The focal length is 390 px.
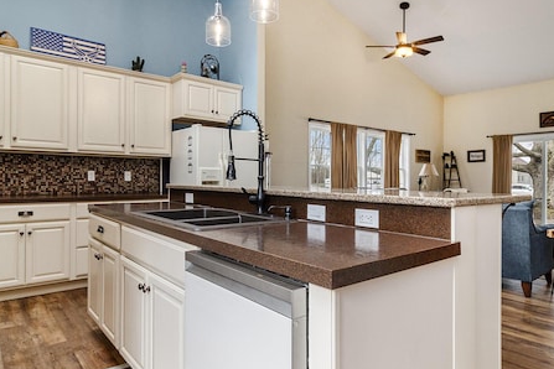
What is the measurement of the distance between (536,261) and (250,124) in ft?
10.8

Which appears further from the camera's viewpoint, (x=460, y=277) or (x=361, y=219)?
(x=361, y=219)

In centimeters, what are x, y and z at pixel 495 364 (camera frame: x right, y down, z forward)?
(83, 69, 145)

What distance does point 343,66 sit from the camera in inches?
266

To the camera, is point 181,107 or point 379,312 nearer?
point 379,312

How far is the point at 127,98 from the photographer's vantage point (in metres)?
4.17

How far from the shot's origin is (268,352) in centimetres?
98

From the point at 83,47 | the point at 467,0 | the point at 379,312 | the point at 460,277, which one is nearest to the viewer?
the point at 379,312

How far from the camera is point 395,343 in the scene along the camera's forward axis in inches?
40.7

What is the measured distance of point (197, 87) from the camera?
4374 millimetres

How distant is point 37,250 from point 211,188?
1.95m

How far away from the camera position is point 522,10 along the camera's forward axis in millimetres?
5732

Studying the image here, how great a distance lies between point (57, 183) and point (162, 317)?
10.2ft

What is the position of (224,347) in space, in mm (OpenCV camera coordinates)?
(-156, 489, 1150)

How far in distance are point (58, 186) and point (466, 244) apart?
402 cm

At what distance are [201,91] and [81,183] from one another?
5.42 feet

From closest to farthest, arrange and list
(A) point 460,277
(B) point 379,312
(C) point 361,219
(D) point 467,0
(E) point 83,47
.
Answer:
1. (B) point 379,312
2. (A) point 460,277
3. (C) point 361,219
4. (E) point 83,47
5. (D) point 467,0

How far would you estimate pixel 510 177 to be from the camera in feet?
26.5

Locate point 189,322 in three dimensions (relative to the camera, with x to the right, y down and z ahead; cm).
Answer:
(-31, 49, 135)

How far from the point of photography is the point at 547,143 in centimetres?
776

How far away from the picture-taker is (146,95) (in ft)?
14.2

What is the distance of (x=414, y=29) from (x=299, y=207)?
595 cm
